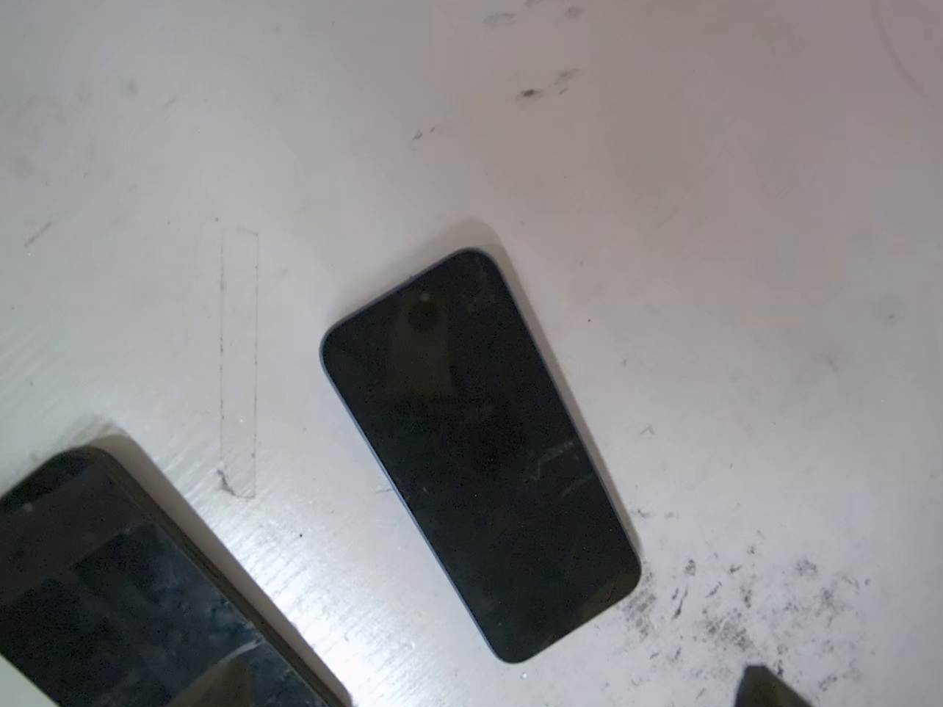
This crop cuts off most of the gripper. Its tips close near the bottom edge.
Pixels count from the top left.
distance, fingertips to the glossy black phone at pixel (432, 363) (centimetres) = 11
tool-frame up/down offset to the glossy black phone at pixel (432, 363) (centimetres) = up: 2
